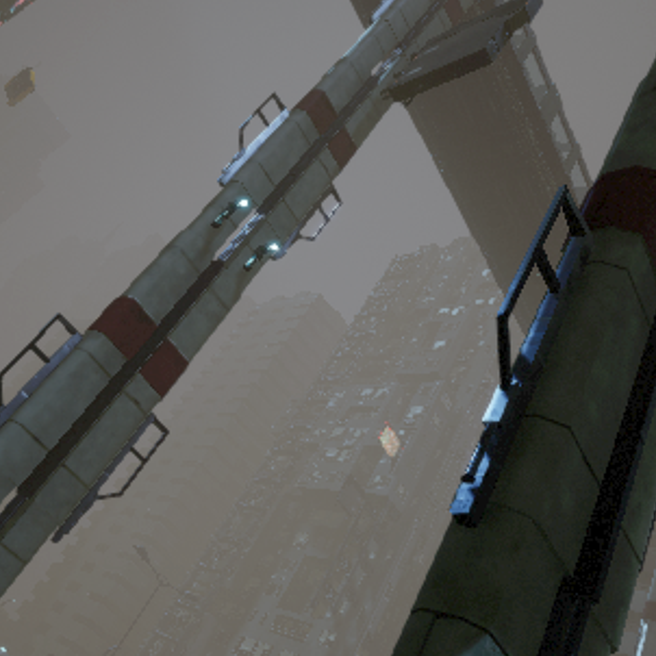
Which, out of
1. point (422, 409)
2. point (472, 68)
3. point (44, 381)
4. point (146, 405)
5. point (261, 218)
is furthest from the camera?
point (422, 409)

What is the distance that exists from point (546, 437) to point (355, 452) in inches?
2638

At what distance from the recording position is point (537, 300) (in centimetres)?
3937

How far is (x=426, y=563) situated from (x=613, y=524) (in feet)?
217

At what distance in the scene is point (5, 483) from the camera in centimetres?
1240

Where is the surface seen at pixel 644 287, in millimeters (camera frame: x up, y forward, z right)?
(359, 7186, 3094)

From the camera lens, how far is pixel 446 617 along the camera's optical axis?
15.7 ft

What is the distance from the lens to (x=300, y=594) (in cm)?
6681

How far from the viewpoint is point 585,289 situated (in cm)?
674

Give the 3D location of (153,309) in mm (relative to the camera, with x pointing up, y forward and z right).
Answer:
(350, 15173, -3912)

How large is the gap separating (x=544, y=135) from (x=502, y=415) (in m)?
30.7

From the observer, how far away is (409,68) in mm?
22057

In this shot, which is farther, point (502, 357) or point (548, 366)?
point (548, 366)

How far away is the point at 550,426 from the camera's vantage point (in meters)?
5.72

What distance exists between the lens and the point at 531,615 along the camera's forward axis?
509 cm

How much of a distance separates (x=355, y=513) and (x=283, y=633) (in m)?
12.7

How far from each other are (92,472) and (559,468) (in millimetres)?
10656

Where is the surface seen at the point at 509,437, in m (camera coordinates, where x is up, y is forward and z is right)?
(-0.90, 5.60, 1.42)

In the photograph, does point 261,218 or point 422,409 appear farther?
point 422,409

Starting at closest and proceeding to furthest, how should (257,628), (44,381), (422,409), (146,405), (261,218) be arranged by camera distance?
(44,381), (146,405), (261,218), (257,628), (422,409)

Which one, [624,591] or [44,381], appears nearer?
[624,591]

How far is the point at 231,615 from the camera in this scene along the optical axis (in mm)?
67158

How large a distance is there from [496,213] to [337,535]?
42044 mm
